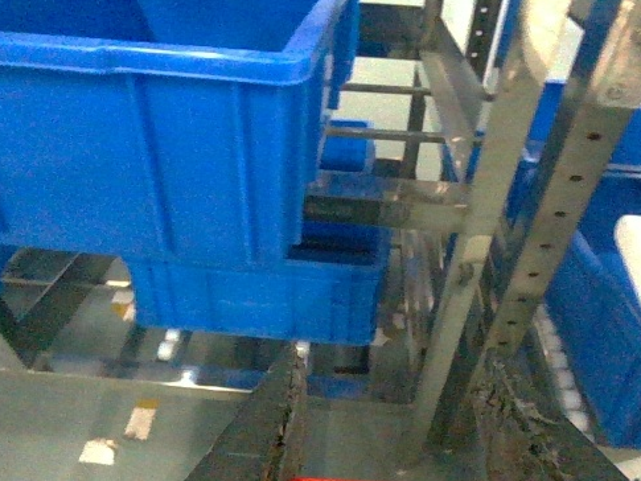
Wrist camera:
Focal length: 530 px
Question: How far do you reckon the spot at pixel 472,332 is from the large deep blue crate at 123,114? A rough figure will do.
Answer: 61 centimetres.

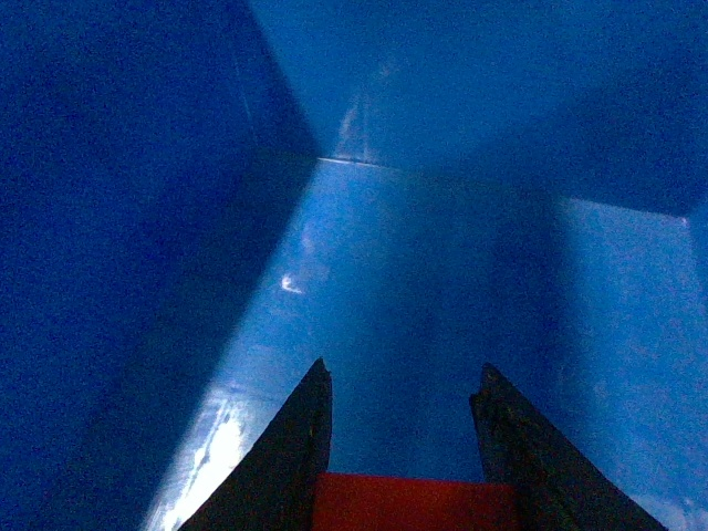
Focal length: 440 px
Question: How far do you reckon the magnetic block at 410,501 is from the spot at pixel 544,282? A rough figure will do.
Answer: 23 centimetres.

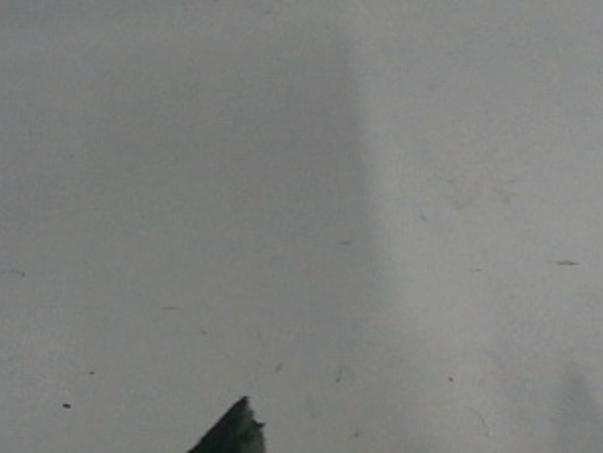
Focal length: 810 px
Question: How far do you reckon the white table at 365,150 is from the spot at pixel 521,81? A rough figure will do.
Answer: 4 centimetres.

